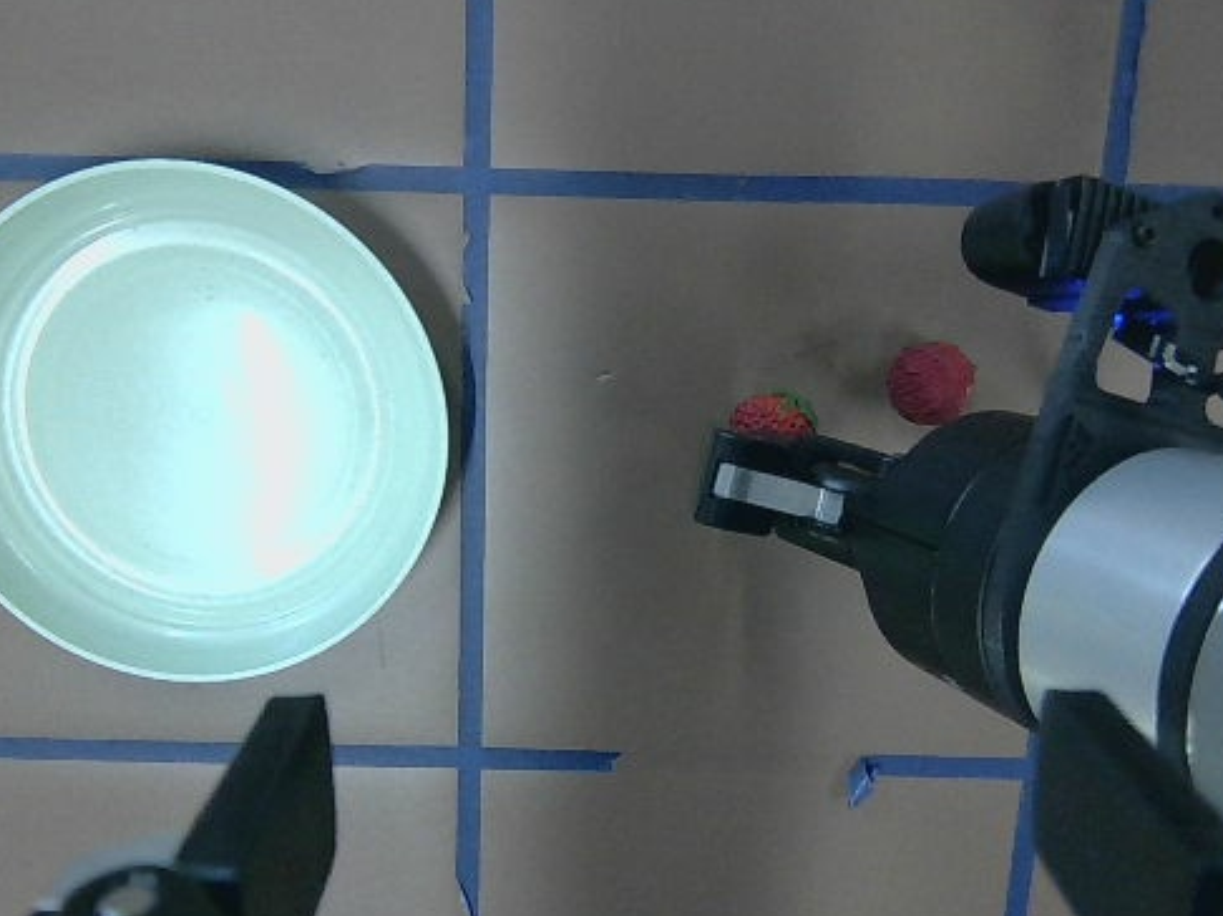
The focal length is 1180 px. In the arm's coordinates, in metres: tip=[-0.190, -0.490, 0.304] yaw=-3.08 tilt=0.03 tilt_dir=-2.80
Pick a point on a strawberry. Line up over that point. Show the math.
Strawberry: pixel (781, 416)
Spot straight below the gripper: (623, 389)
Offset right in the image: about 0.058 m
Offset up in the image: about -0.008 m
Image right, in the arm's axes = (cos(yaw), sin(yaw)) = (cos(-3.08), sin(-3.08)) = (-0.998, -0.062)
Image up, in the arm's axes = (-sin(yaw), cos(yaw)) = (0.062, -0.998)
Move = offset right * image right + offset up * image up = 0.058 * (-0.998, -0.062) + (-0.008) * (0.062, -0.998) = (-0.058, 0.004) m
Target = tip + move = (-0.190, -0.490) + (-0.058, 0.004) = (-0.248, -0.486) m
Distance to move = sqrt((-0.058)^2 + 0.004^2) = 0.058 m
Lined up before the move (within 0.02 m)? 0.058 >= 0.02, so no
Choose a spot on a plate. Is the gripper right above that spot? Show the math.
Plate: pixel (182, 411)
Spot straight below the gripper: (623, 389)
Offset right in the image: about -0.168 m
Offset up in the image: about -0.004 m
Image right, in the arm's axes = (cos(yaw), sin(yaw)) = (cos(-3.08), sin(-3.08)) = (-0.998, -0.062)
Image up, in the arm's axes = (-sin(yaw), cos(yaw)) = (0.062, -0.998)
Move = offset right * image right + offset up * image up = -0.168 * (-0.998, -0.062) + (-0.004) * (0.062, -0.998) = (0.167, 0.014) m
Target = tip + move = (-0.190, -0.490) + (0.167, 0.014) = (-0.023, -0.476) m
Distance to move = sqrt(0.167^2 + 0.014^2) = 0.168 m
Lined up (within 0.02 m)? 0.168 >= 0.02, so no
